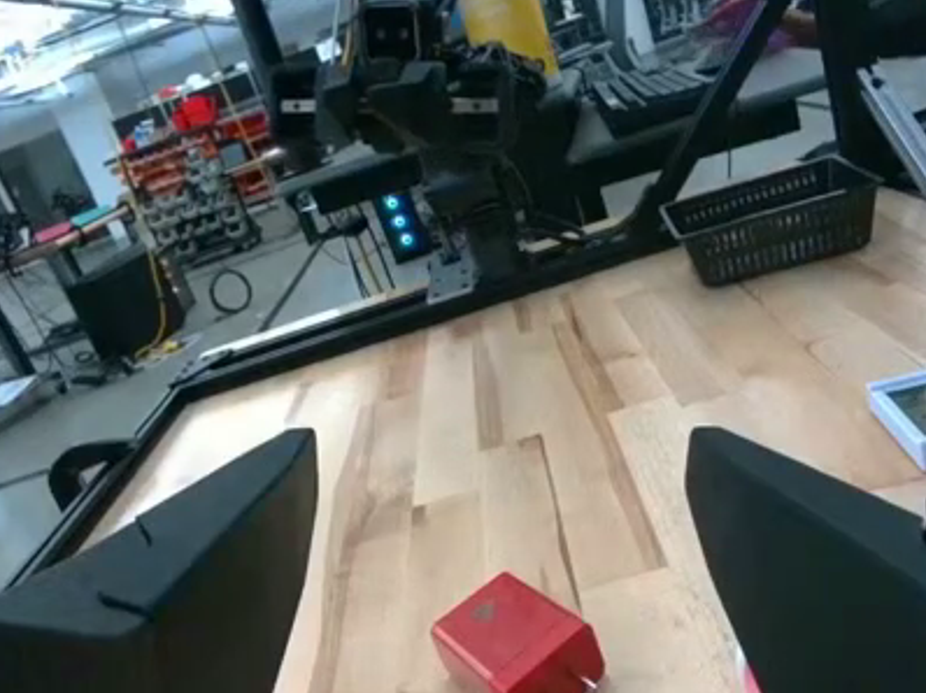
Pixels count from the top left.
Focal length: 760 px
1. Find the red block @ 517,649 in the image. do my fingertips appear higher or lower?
In the image, the fingertips appear higher than the red block @ 517,649.
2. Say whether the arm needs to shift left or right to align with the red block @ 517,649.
To center on the red block @ 517,649, the arm must translate right.
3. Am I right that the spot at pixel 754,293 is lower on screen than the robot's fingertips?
No.
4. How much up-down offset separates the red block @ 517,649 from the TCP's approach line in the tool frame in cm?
In the tool frame, the up-or-down offset from the tool line to the red block @ 517,649 is 15.9 cm down.
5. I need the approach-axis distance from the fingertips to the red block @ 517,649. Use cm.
The remaining forward travel before the fingers are even with the red block @ 517,649 is 13.0 cm.
